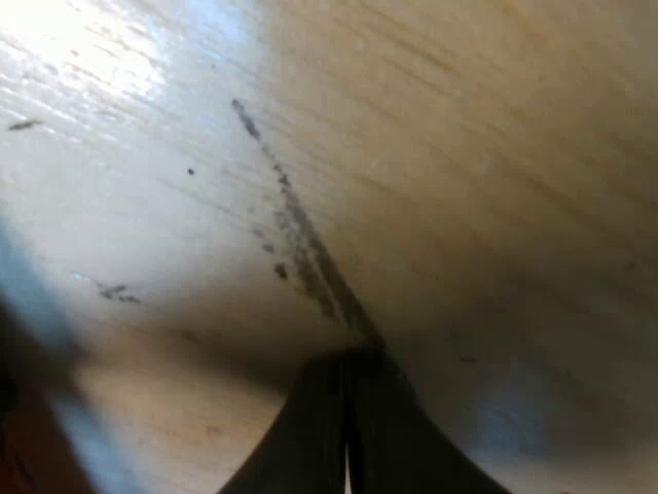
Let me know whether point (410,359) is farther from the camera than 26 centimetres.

No

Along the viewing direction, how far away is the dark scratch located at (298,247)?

10.6 centimetres

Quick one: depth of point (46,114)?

9.7 centimetres

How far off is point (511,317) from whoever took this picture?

11.2 centimetres

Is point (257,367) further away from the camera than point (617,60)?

Yes

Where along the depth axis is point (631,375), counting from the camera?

11.7 centimetres

